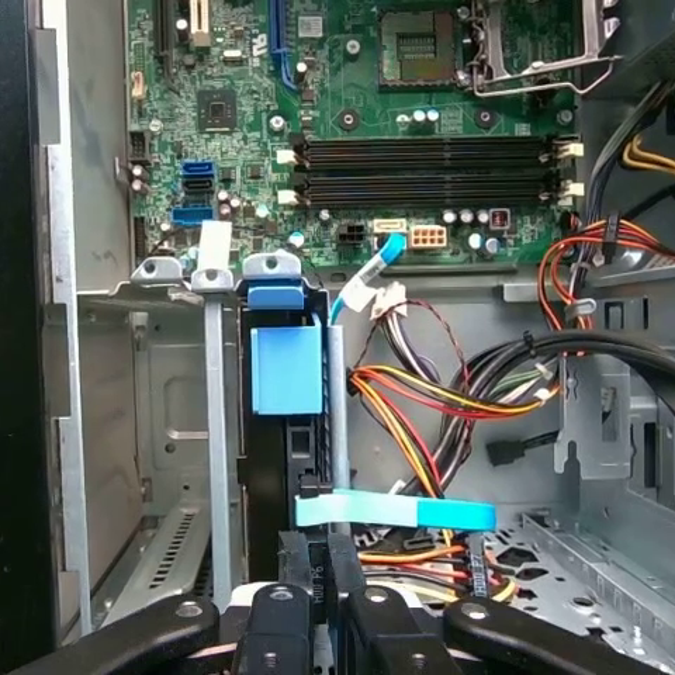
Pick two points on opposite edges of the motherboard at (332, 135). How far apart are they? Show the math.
Physical size ≈ 23.7 cm
Edge pixels: (130, 135), (571, 135)
Apparent size = 571 - 130 = 441 px
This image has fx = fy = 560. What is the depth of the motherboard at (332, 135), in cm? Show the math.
Depth = focal length * physical size / apparent size = 560 * 23.7 / 441 = 30.1 cm
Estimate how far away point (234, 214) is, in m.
0.301
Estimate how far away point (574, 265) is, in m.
0.294
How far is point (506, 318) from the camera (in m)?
0.318
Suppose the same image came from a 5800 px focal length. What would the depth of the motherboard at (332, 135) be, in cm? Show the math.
Depth = focal length * physical size / apparent size = 5800 * 23.7 / 441 = 311.7 cm
